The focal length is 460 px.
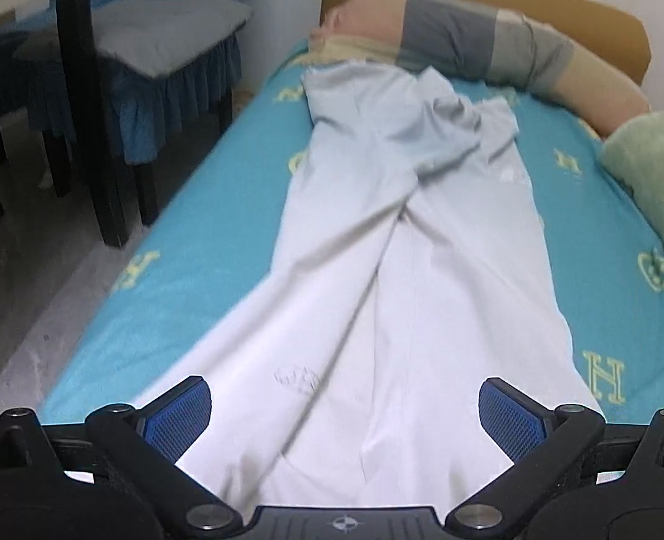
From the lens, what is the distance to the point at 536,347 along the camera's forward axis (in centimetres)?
29.7

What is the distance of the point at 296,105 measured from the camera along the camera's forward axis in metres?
0.588

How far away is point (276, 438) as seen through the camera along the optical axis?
24.8cm

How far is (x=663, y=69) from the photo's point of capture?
93.7 centimetres

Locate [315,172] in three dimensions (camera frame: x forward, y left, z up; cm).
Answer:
(44.0, 1.6, 9.5)

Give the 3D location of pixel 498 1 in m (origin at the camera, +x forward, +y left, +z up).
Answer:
(0.873, -0.376, 0.619)

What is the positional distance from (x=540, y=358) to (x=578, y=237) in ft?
0.695

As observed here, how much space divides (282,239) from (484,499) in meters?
0.322

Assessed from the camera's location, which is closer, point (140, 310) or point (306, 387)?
point (306, 387)

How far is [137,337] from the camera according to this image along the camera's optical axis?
30.1 centimetres

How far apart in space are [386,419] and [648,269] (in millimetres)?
374

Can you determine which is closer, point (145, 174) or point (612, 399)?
point (612, 399)

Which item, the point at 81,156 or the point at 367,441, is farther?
the point at 81,156

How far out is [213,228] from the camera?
1.296ft

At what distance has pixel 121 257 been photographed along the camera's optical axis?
0.921 m

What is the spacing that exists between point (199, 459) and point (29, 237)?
0.976 meters

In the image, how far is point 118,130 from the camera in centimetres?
81.2

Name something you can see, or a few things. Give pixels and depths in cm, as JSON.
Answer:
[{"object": "white pants", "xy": [403, 263], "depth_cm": 36.2}, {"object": "pillow", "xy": [471, 40], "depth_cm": 69.3}, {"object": "blue bed sheet", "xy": [576, 188], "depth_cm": 51.7}]
